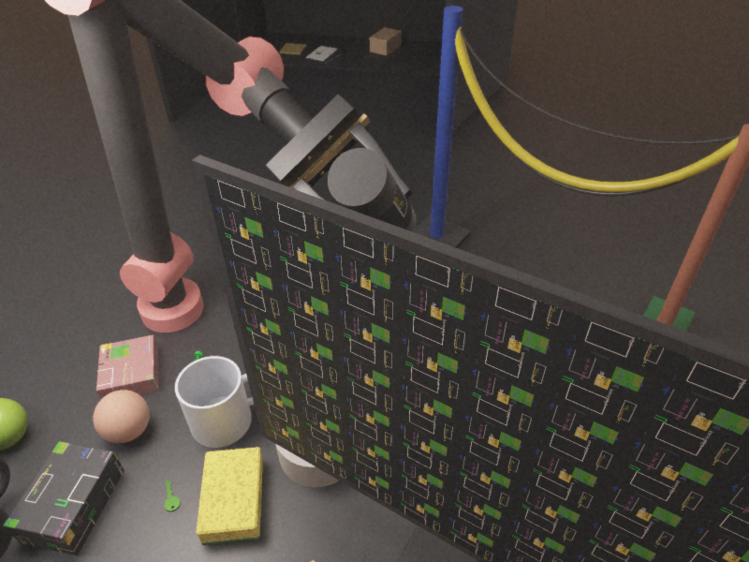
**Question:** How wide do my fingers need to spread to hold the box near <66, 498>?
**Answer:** 3.4 inches

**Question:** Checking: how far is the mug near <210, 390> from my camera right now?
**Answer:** 32.3 inches

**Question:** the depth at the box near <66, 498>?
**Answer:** 27.0 inches

